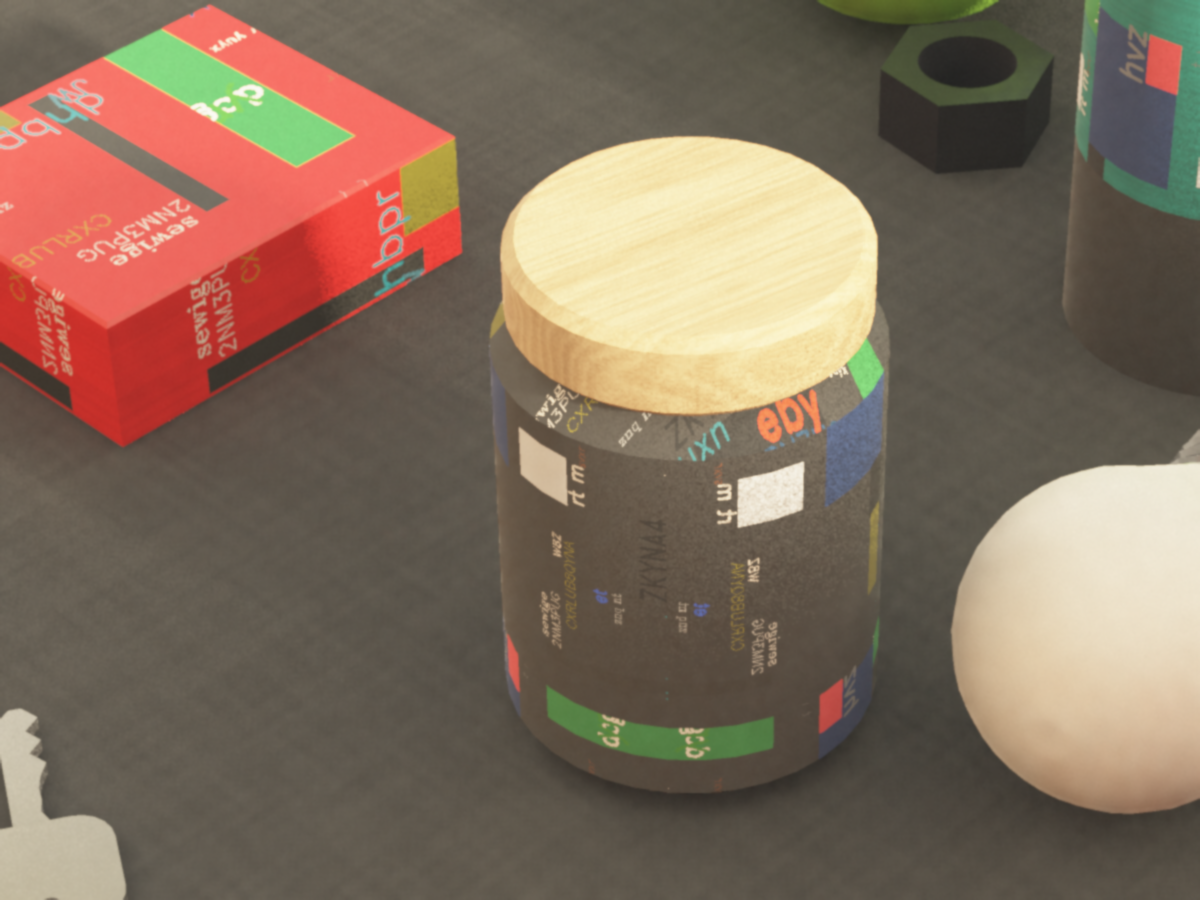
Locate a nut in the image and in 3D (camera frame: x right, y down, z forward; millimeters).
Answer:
(965, 96), at (76, -73, 700)

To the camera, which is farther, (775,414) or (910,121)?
(910,121)

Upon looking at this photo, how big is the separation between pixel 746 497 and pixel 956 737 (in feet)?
0.26

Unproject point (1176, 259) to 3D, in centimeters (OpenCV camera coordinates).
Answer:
(10.7, -3.5, 63.0)

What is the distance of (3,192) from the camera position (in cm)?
65.7

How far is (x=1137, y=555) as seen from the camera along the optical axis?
52.5cm

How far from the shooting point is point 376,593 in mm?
606

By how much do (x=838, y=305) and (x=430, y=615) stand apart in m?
0.12

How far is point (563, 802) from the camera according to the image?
0.56 m

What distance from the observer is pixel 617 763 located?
1.819ft

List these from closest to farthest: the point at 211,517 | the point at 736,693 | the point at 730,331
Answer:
1. the point at 730,331
2. the point at 736,693
3. the point at 211,517

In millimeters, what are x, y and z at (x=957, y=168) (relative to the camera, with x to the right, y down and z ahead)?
(75, -59, 708)

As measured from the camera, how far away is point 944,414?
2.111ft

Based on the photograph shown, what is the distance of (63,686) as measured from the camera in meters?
0.59

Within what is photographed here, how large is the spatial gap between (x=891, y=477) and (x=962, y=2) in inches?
5.80

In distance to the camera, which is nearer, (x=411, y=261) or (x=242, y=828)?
(x=242, y=828)

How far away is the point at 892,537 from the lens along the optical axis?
0.61 m

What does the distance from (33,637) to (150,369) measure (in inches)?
2.49
